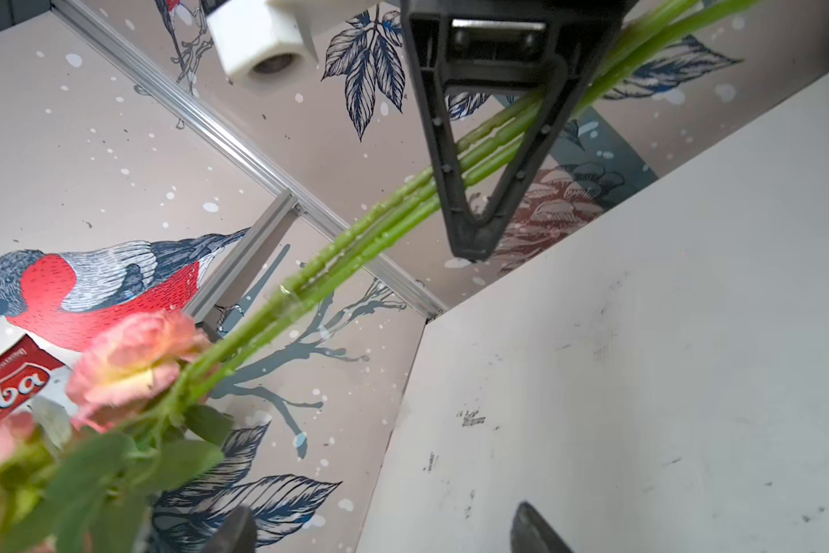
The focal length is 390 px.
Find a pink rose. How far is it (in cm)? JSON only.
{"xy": [130, 366], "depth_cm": 19.2}
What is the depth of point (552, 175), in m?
0.658
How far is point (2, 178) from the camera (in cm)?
60.7
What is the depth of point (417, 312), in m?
0.966
